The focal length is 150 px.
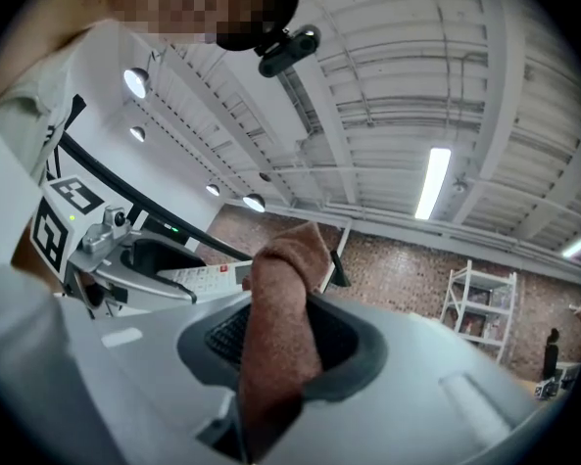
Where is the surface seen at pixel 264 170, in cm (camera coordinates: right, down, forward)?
(-58.1, -136.7, 306.7)

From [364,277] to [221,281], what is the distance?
295.6cm

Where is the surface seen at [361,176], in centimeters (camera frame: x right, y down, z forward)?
(128.2, -98.7, 242.5)

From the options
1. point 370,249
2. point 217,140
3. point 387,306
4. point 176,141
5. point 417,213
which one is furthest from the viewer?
point 176,141

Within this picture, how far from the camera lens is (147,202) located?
2.120 ft

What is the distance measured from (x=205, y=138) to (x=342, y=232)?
4.442 m

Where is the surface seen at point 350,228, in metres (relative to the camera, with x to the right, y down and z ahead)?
(1.270, -0.073, 3.038)

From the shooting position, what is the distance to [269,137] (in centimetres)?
215.7

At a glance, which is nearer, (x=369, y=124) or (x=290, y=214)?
(x=369, y=124)

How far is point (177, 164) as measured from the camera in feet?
14.402

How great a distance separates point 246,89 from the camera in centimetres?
139.0

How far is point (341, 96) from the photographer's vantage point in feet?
4.339

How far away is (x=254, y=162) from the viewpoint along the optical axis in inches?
118.77

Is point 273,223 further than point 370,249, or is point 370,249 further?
point 273,223

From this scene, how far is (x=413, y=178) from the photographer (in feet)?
6.088

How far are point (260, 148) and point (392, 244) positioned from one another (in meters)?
3.394

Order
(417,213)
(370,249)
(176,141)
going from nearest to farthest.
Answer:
(417,213) < (370,249) < (176,141)

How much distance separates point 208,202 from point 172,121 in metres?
3.542

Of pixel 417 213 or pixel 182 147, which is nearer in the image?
pixel 417 213

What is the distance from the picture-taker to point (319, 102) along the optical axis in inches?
51.22

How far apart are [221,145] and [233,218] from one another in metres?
2.886

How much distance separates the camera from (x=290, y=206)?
4.222 metres

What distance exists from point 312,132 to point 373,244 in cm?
235.8
